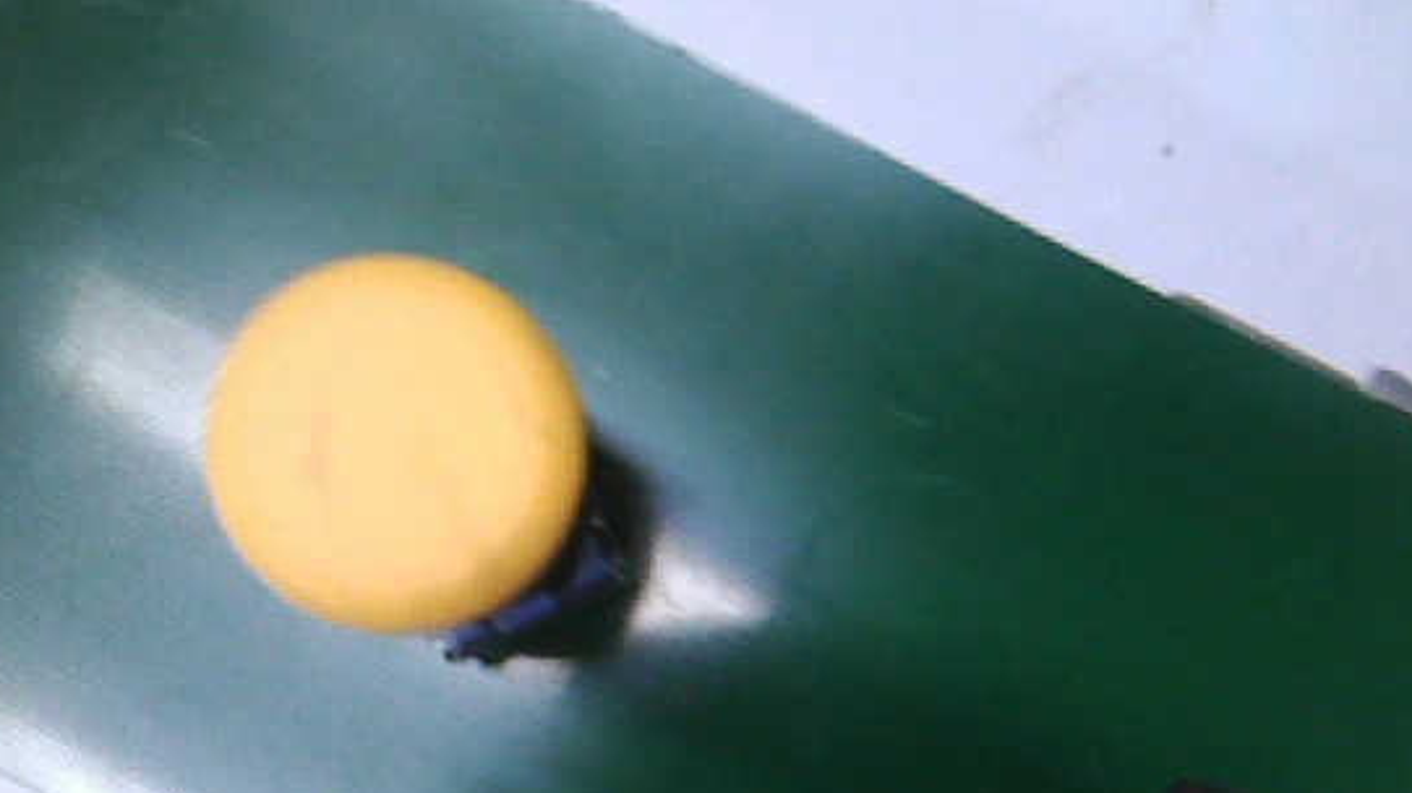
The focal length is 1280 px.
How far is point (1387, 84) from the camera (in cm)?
28.0
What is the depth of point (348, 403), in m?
0.122
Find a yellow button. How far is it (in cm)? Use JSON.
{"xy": [395, 423], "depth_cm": 12.1}
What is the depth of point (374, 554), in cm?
12.0
